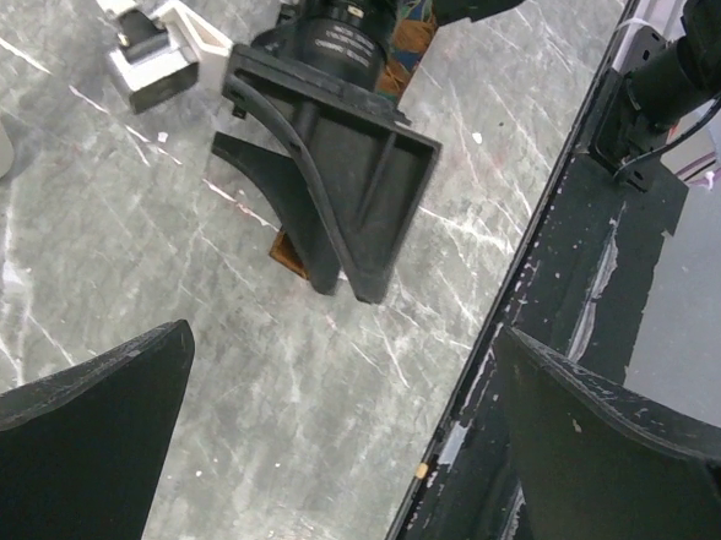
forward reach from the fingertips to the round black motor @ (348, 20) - 19 centimeters.
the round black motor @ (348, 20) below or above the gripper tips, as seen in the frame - Above.
